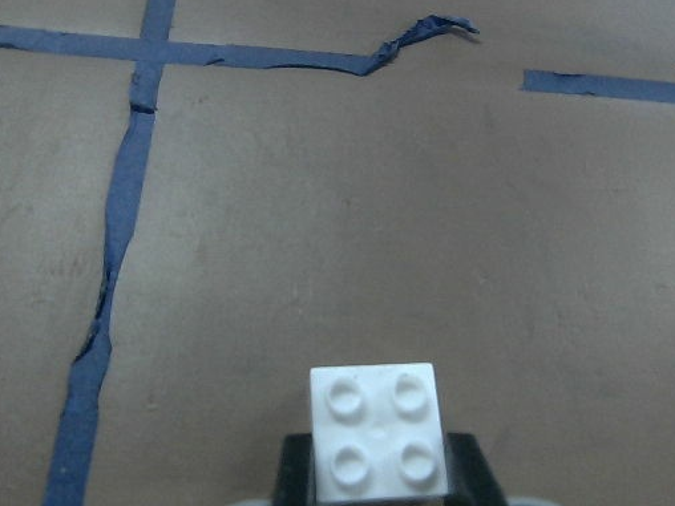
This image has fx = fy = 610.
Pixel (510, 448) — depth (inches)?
6.7 in
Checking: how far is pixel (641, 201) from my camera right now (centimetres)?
21.0 cm
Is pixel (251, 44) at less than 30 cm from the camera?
yes
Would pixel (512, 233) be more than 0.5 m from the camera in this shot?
no
